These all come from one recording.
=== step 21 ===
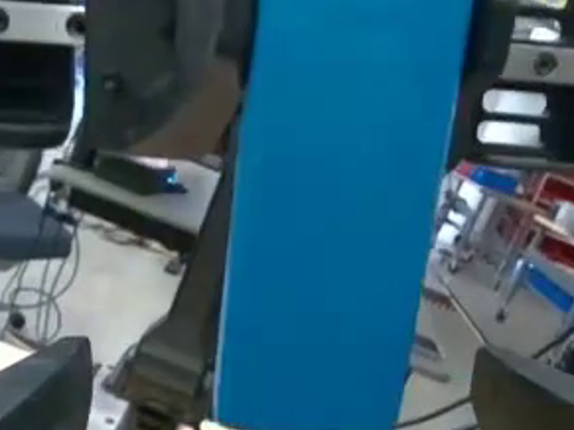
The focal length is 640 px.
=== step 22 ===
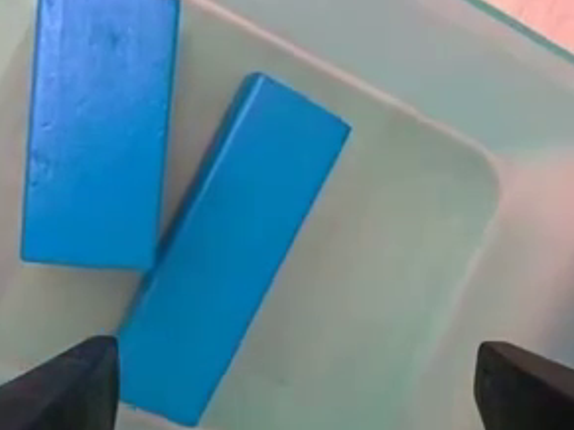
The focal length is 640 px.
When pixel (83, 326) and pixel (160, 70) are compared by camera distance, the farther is pixel (83, 326).
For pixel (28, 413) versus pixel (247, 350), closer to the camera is pixel (28, 413).
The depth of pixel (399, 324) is 201 millimetres.
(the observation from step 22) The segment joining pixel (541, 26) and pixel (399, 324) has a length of 99 millimetres.
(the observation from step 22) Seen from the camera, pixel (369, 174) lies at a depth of 191 millimetres.
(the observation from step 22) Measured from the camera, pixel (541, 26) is 201 millimetres away.
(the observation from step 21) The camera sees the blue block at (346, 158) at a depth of 94 millimetres.
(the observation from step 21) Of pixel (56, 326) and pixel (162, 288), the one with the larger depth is pixel (162, 288).
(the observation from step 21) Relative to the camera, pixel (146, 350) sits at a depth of 579 millimetres.
